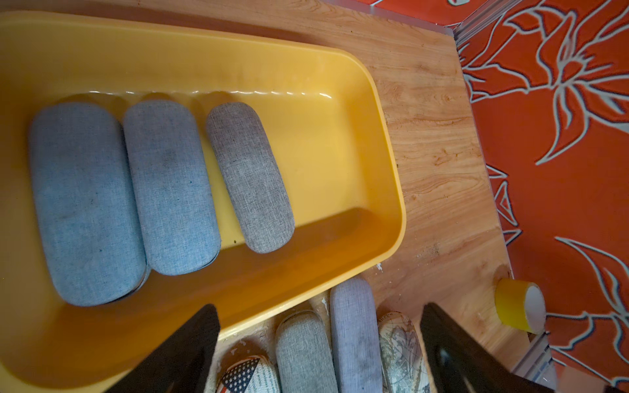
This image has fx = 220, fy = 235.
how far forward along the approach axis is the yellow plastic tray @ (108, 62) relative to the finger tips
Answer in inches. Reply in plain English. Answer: The forward distance from the fingertips along the gripper's pointing direction to the yellow plastic tray @ (108, 62) is 6.1 in.
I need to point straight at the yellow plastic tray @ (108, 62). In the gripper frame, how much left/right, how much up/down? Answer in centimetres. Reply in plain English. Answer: To center the yellow plastic tray @ (108, 62) on the tool axis, the gripper moves 18.2 cm left and 9.5 cm up.
